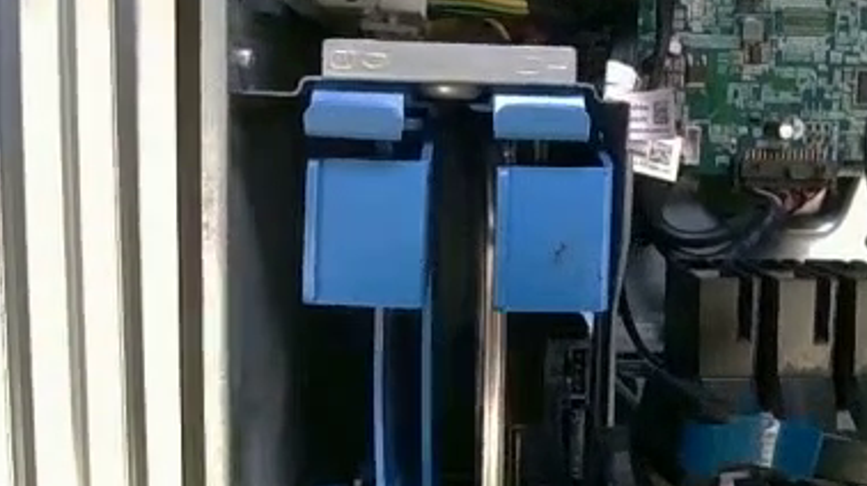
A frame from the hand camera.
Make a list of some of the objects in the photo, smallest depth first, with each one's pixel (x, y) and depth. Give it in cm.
1. blue plastic drive bracket: [329, 113]; 15.4 cm
2. blue plastic drive bracket: [551, 118]; 15.6 cm
3. blue plastic drive bracket: [365, 244]; 16.1 cm
4. blue plastic drive bracket: [553, 241]; 16.2 cm

